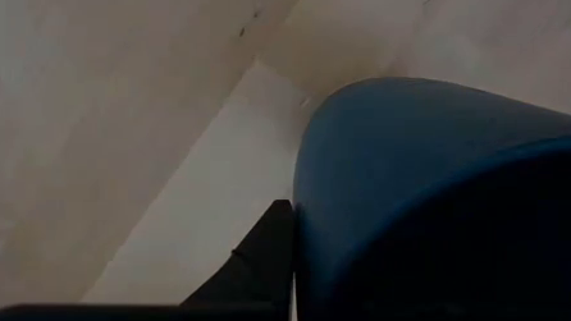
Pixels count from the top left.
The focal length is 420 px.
Input: Which of pixel 45,56 and pixel 225,234 is the camera farther from?
Output: pixel 225,234
Input: distance pixel 225,234 and pixel 406,56
Output: about 11.1 centimetres
Input: What's the camera depth reading for pixel 257,203?
Output: about 18.9 centimetres
Input: Compute the depth of pixel 37,68 in camera coordinates.
Output: about 16.0 centimetres
